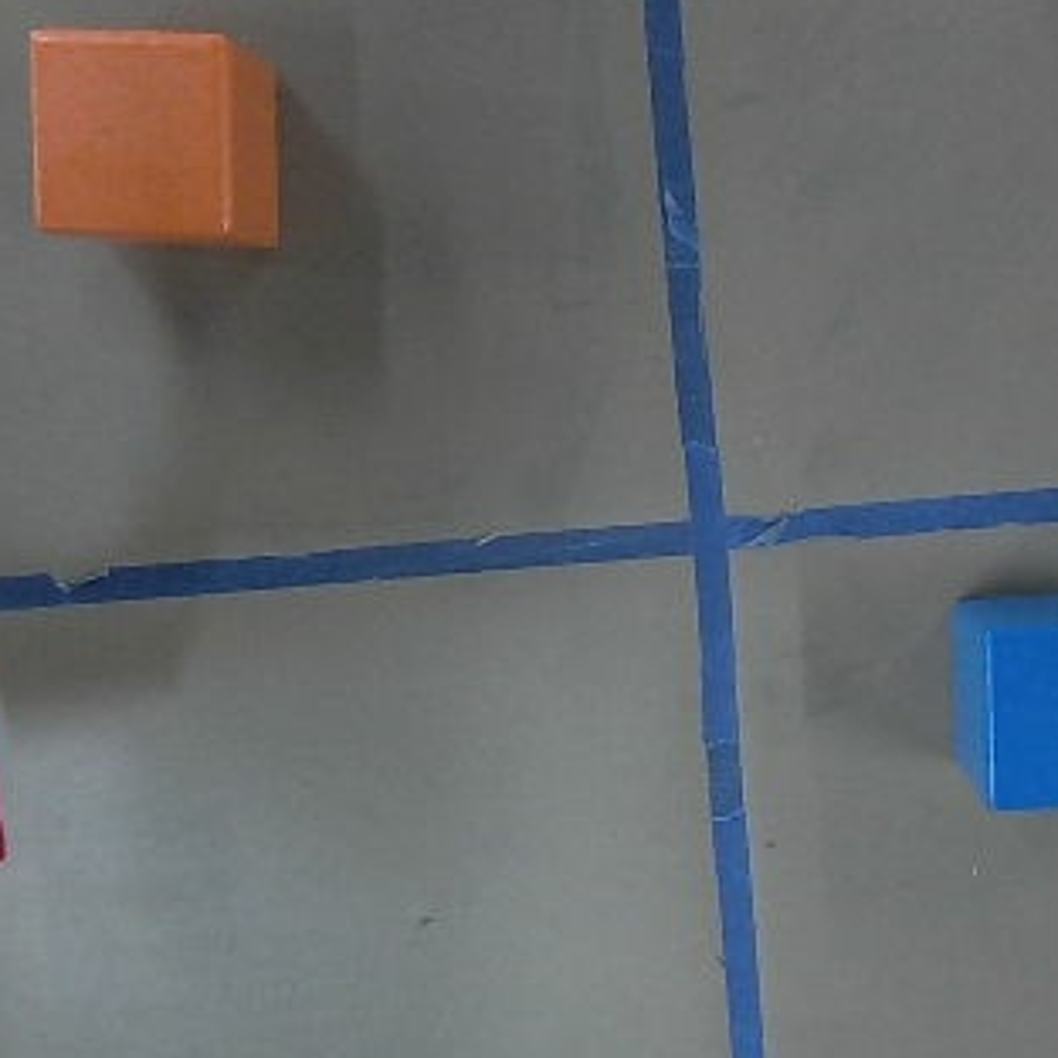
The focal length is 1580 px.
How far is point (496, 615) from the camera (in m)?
0.461
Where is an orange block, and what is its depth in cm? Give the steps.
Position in the image: (154, 127)
Edge pixels: (35, 139), (276, 139)
Size in pixels = 276 - 35 = 241 px
Real size ≈ 6.1 cm
Distance from the camera = focal length · real size / size in pixels = 1580 · 6.1 / 241 = 40.0 cm
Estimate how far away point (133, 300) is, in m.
0.447
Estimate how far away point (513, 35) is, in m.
0.435
